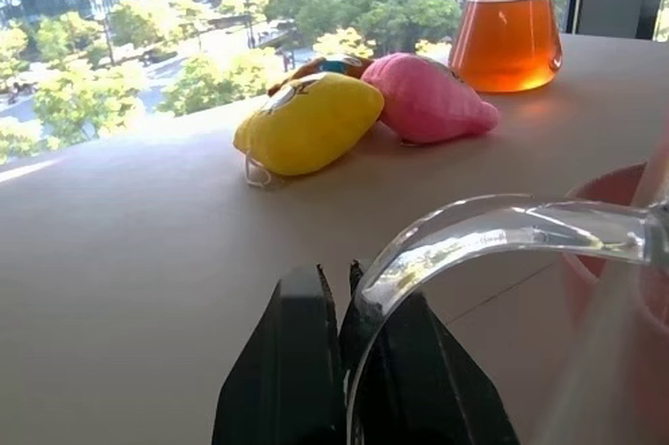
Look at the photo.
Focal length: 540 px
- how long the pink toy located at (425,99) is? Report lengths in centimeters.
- approximately 8.9 centimeters
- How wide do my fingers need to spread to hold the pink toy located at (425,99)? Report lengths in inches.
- approximately 2.3 inches
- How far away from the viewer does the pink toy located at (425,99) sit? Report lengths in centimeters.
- approximately 40.0 centimeters
